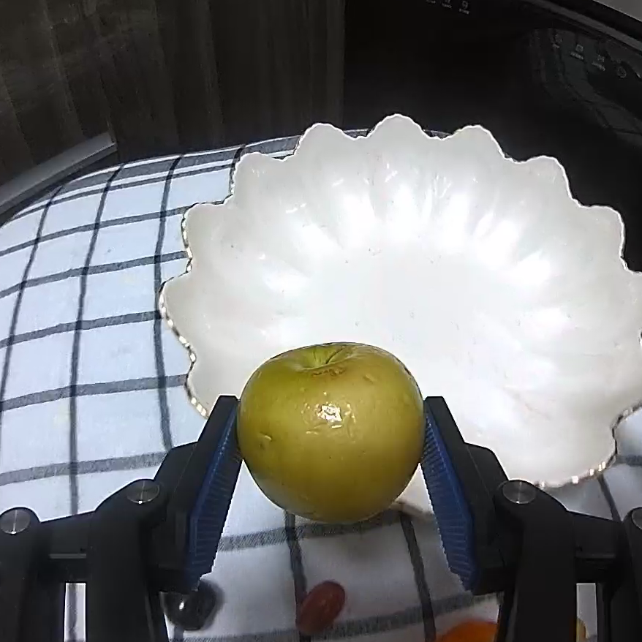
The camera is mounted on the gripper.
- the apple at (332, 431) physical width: 42 millimeters
